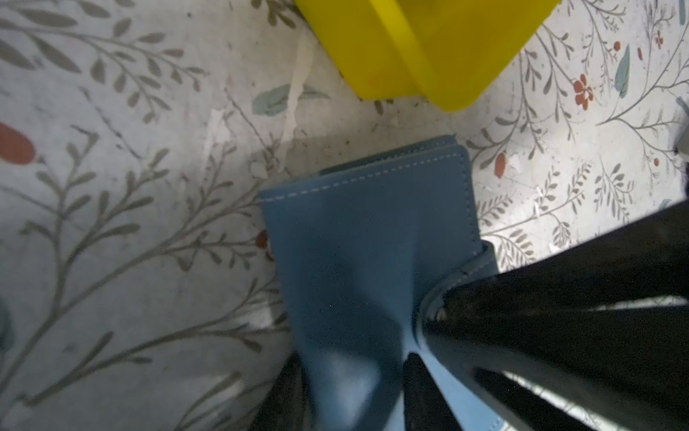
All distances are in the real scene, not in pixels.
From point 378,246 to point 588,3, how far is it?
18.9cm

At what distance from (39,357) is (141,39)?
0.072m

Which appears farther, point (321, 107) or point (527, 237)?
point (527, 237)

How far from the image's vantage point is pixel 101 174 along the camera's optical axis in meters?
0.075

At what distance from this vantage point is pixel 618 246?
5.6 cm

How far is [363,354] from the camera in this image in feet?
0.291

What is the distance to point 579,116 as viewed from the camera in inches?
6.54

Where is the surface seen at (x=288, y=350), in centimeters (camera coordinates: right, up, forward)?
(-1.7, -3.8, 9.9)

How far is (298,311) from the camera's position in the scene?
0.266 feet

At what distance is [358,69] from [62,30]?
0.227ft

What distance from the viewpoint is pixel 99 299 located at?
77mm

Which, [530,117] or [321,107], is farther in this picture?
[530,117]

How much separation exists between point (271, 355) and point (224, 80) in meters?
0.075

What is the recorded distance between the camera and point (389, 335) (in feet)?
0.300

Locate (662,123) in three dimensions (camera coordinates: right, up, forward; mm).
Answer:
(228, 62, 217)

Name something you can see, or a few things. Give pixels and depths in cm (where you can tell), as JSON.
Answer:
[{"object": "blue holder", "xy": [365, 227], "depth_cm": 8.4}, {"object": "yellow tray", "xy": [341, 7]}]

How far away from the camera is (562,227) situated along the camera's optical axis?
16.5 centimetres

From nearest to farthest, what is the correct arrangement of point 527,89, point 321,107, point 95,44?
point 95,44 → point 321,107 → point 527,89
